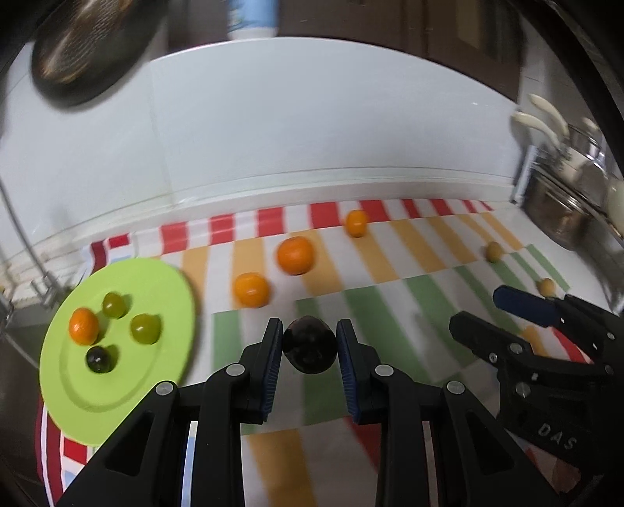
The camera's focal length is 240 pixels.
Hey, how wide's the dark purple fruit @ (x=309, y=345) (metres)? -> Looks like 0.026 metres.
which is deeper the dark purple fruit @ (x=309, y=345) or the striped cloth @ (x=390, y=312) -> The striped cloth is further.
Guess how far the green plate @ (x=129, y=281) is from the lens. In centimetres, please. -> Roughly 22.3 centimetres.
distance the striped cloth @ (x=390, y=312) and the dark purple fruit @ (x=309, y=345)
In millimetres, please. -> That's roughly 129 millimetres.
